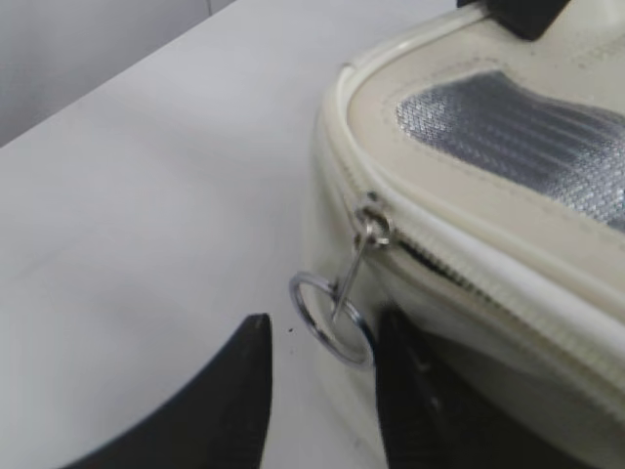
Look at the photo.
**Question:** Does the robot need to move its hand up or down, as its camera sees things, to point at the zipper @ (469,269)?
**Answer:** Up

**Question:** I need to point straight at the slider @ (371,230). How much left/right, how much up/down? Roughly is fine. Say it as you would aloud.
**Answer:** Right: ten millimetres; up: thirty-seven millimetres

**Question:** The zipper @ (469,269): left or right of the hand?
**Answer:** Right

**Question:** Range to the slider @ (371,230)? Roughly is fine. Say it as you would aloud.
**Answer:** One hundred three millimetres

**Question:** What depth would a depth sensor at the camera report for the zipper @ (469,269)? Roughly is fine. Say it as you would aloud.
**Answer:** Eighty-eight millimetres

